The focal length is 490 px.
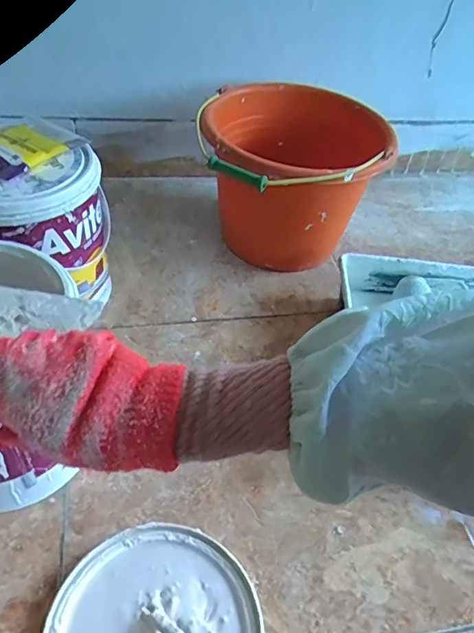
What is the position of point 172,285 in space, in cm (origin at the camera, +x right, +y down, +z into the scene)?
(-9.4, -4.5, 72.1)

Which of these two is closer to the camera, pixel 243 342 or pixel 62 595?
pixel 62 595

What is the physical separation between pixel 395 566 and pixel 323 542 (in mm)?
70

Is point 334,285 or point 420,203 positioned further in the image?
point 420,203

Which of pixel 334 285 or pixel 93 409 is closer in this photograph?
pixel 93 409

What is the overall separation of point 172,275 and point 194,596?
0.434m

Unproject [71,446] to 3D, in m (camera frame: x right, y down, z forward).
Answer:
(-0.098, 0.076, 0.292)

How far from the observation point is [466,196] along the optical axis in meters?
0.991

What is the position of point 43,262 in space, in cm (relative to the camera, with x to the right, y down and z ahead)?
(-17.7, -4.9, 45.2)

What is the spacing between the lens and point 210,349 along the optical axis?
64.5cm

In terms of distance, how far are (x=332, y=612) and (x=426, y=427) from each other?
28.6 centimetres

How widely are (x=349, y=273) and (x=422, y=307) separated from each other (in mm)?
436

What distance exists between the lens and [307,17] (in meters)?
1.047

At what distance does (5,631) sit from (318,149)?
0.742 m

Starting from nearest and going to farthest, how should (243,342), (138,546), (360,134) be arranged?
(138,546)
(243,342)
(360,134)

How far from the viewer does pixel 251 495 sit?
0.514 m

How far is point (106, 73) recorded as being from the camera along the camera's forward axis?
2.530ft

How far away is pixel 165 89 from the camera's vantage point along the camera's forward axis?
0.809 meters

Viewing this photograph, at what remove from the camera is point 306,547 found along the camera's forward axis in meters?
0.481

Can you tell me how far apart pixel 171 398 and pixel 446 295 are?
173mm

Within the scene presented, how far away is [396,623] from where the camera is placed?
44.3 centimetres

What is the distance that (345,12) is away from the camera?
973mm

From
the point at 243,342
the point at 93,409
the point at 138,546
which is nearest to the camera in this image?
the point at 93,409
